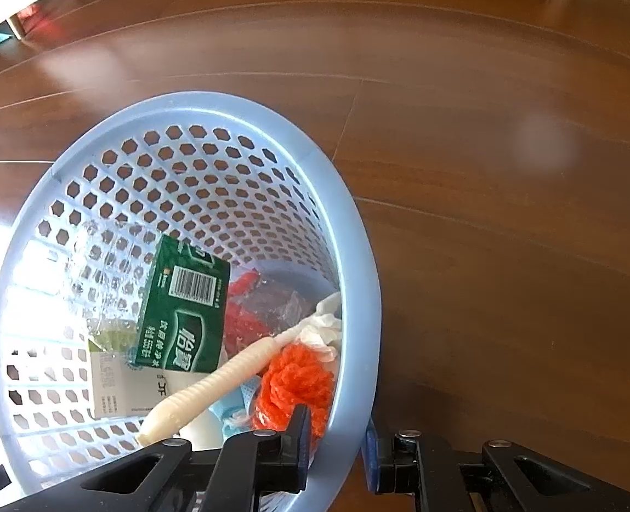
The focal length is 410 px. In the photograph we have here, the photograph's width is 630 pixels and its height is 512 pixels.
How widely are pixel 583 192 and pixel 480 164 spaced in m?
0.106

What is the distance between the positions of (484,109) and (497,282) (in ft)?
0.626

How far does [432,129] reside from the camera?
39.4 cm

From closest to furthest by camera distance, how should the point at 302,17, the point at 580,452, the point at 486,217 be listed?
the point at 580,452, the point at 486,217, the point at 302,17

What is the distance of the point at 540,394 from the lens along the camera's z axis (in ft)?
0.930

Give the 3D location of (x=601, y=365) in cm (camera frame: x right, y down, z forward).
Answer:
(24.3, 8.4, 27.6)

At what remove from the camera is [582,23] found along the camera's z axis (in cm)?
40.6

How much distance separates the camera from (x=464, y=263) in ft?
1.109

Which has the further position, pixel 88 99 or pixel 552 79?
pixel 88 99

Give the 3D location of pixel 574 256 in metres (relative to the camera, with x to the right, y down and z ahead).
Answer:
(0.230, -0.008, 0.313)

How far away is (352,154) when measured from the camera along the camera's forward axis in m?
0.403

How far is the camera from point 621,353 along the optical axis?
0.273 meters

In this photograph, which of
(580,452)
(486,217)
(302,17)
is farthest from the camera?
(302,17)

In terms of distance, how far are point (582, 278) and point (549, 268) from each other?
3.2 cm

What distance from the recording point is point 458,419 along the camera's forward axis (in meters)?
0.293

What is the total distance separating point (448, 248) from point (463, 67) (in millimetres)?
230

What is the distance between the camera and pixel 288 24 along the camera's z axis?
51.3cm

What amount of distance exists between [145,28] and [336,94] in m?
0.458

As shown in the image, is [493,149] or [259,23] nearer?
[493,149]

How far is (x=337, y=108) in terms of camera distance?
43.4 cm

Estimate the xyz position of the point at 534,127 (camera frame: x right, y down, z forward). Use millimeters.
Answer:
(222, -142, 367)

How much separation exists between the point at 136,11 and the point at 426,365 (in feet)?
2.756

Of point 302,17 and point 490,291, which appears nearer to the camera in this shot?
point 490,291
